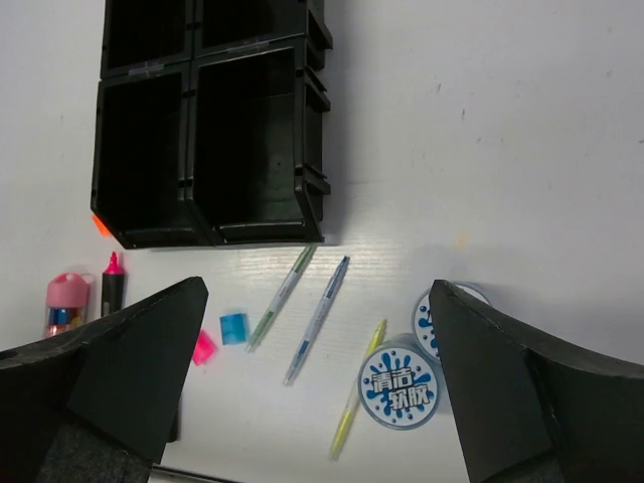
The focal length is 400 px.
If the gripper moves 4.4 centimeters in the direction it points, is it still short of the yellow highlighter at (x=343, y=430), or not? Nope
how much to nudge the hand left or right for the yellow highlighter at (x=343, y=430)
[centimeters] From here, 1.8 centimeters to the right.
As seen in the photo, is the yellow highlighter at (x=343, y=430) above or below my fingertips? In the photo, the yellow highlighter at (x=343, y=430) is below the fingertips.
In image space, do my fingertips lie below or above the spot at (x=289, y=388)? In the picture, the fingertips are above the spot at (x=289, y=388).
